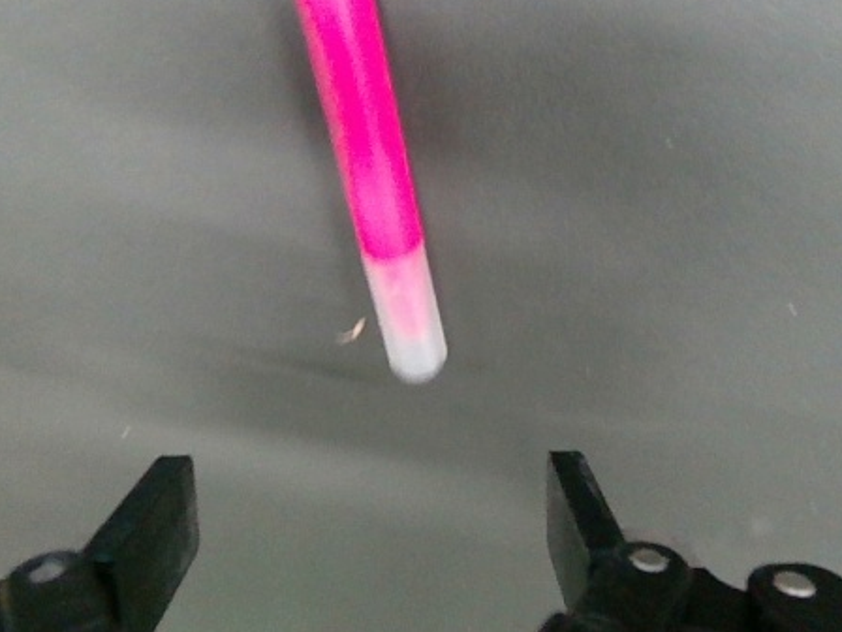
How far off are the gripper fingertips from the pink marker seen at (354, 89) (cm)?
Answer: The pink marker seen at (354, 89) is located 9.3 cm from the end effector's fingertips.
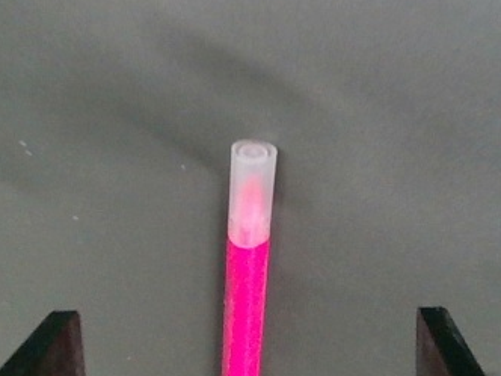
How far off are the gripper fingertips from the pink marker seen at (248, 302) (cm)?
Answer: The pink marker seen at (248, 302) is located 5.9 cm from the end effector's fingertips.
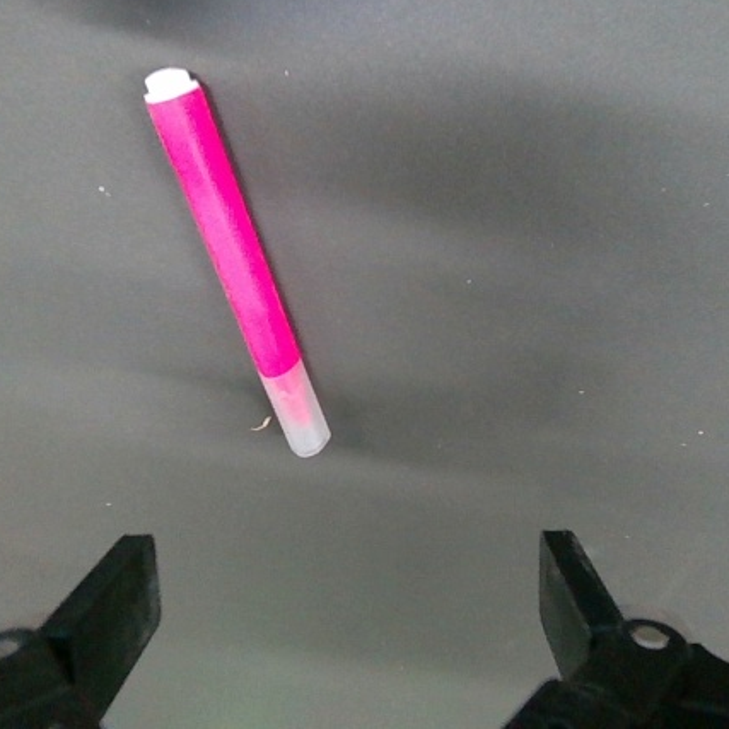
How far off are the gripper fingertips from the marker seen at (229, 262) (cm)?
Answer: The marker seen at (229, 262) is located 9.7 cm from the end effector's fingertips.
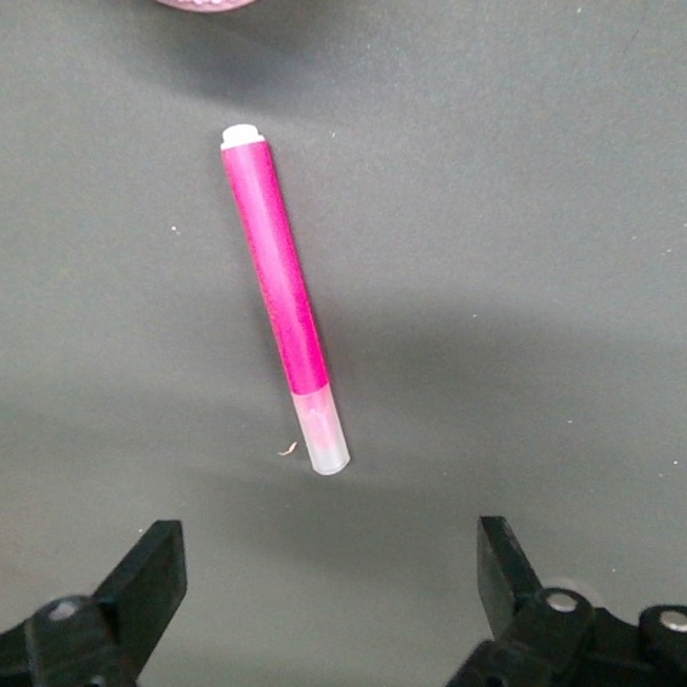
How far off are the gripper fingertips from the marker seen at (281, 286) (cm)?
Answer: The marker seen at (281, 286) is located 9.4 cm from the end effector's fingertips.
